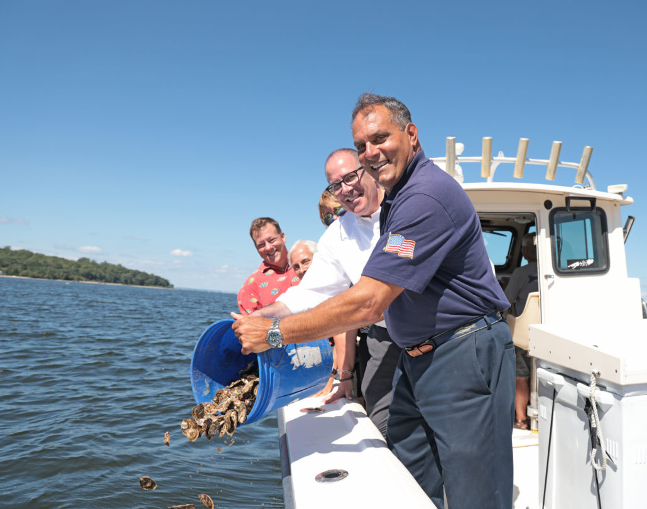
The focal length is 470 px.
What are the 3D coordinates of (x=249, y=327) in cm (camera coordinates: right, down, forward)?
(-32, 31, 201)

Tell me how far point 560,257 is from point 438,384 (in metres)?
3.57

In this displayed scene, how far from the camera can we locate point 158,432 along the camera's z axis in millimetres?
6934

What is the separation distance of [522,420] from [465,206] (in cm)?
389

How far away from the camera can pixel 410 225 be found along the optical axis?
1804mm

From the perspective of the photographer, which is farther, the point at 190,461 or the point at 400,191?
the point at 190,461

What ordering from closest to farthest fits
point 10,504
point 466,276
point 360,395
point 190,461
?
point 466,276 < point 360,395 < point 10,504 < point 190,461

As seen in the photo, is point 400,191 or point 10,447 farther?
point 10,447

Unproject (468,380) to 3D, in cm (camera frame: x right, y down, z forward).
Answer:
(59, 51, 193)

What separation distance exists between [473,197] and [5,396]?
848 cm

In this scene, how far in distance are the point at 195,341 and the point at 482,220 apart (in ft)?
43.7

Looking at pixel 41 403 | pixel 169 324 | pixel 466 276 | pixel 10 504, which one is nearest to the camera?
pixel 466 276

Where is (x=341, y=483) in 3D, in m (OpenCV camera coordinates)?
(0.07, 0.95, 1.96)

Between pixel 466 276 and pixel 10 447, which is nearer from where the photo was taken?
pixel 466 276

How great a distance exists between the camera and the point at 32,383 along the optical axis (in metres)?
9.34

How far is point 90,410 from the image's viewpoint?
7.74 m

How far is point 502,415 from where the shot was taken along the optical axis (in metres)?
1.97

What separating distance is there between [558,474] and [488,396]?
726 mm

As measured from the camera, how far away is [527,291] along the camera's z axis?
17.0ft

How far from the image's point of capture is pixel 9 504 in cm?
466

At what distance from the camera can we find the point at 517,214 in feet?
16.8

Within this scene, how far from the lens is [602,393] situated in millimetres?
1913

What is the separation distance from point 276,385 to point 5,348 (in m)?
13.8
